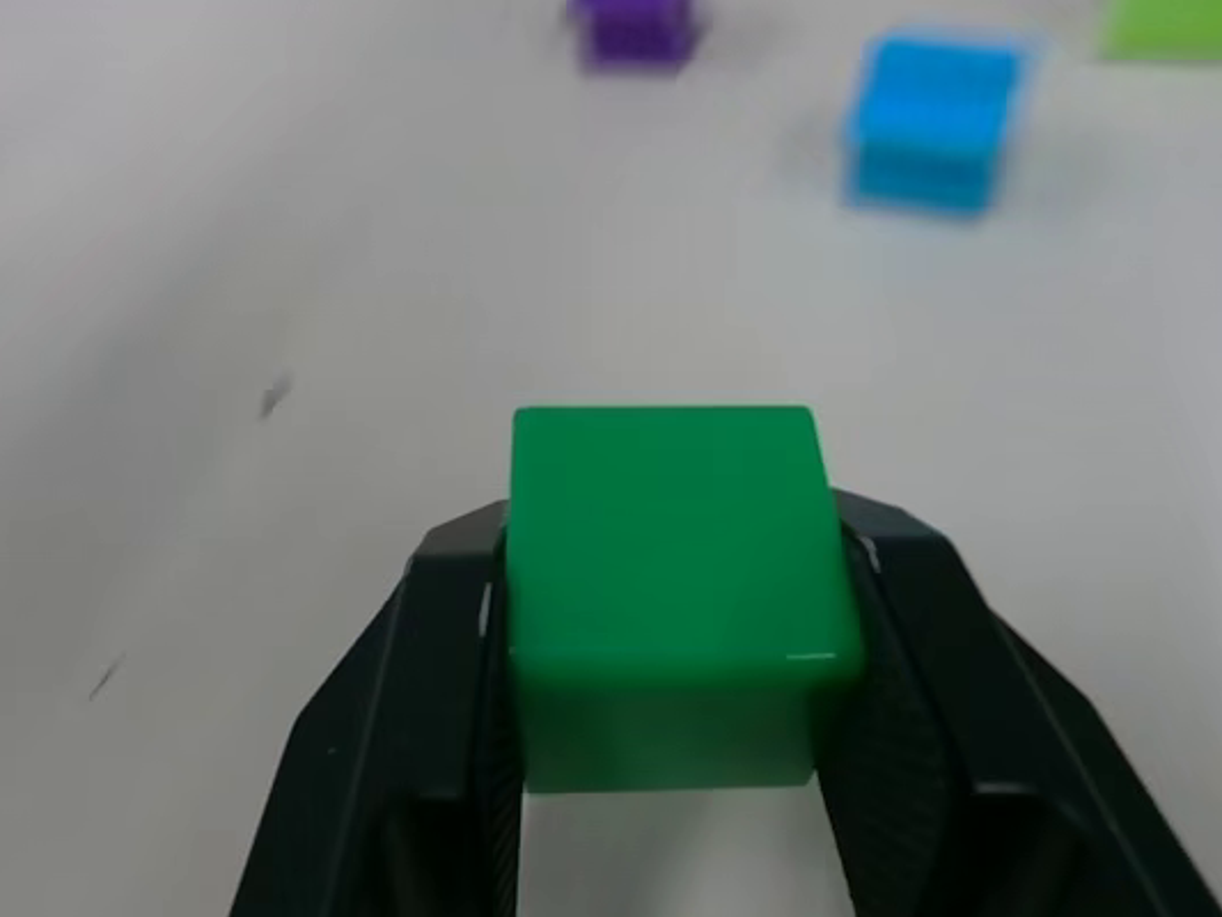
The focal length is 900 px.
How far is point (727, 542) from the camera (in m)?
0.08
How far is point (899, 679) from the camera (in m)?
0.07
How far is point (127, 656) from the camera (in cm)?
15.3
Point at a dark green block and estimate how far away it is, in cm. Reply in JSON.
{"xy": [679, 585], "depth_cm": 7.4}
